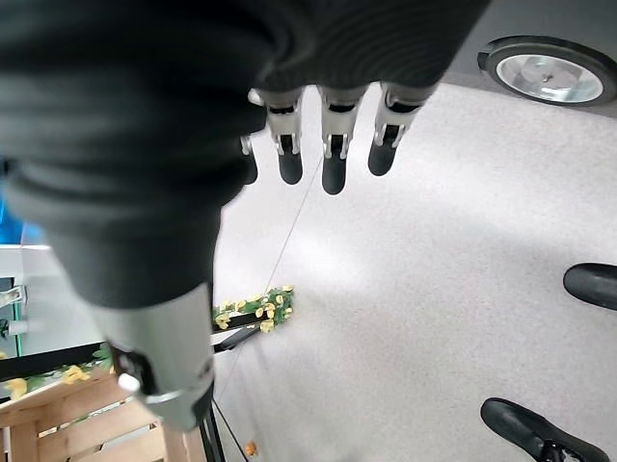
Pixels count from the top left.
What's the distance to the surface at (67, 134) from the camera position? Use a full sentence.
The estimated depth of the surface at (67, 134) from the camera is 0.047 m.
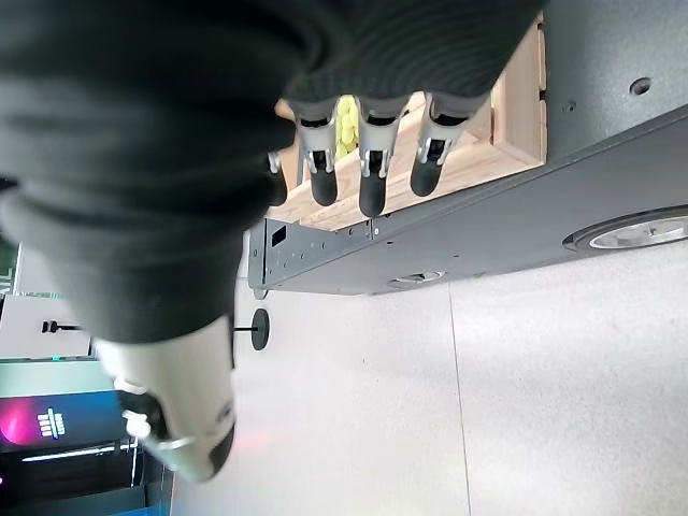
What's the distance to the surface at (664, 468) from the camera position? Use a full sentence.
The estimated depth of the surface at (664, 468) from the camera is 0.414 m.
